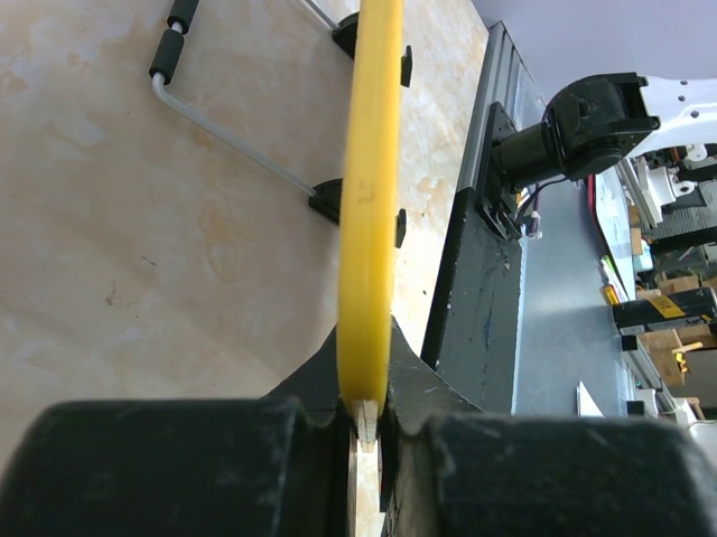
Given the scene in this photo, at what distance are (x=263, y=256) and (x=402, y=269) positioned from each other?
5.00 inches

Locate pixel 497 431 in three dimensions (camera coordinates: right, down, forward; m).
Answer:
(0.011, 0.013, 0.036)

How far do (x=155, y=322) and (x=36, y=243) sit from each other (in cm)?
5.2

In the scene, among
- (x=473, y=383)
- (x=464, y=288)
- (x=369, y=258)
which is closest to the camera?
(x=369, y=258)

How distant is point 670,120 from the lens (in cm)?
39.8

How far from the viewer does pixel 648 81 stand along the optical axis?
40.6 cm

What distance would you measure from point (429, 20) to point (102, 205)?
16.88 inches

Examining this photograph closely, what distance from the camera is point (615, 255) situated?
84.2cm

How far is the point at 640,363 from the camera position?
78.5cm

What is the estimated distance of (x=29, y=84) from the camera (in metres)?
0.168

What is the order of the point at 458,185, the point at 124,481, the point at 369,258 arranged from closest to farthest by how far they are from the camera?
the point at 124,481, the point at 369,258, the point at 458,185

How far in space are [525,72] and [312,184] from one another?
0.604 meters

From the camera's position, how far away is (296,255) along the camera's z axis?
25.2 centimetres

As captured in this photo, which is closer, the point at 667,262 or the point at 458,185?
the point at 458,185

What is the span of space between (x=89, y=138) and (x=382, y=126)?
0.169m

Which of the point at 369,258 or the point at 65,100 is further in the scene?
the point at 65,100

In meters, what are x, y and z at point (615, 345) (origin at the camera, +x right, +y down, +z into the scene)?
(0.423, 0.128, 0.731)

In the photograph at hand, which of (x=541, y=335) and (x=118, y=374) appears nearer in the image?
(x=118, y=374)

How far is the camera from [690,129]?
1.328ft

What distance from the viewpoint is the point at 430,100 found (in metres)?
0.433

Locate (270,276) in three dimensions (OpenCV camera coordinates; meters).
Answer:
(-0.050, 0.004, 0.234)

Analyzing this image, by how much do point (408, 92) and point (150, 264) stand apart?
0.979ft

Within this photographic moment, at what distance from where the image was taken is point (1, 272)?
0.149 meters
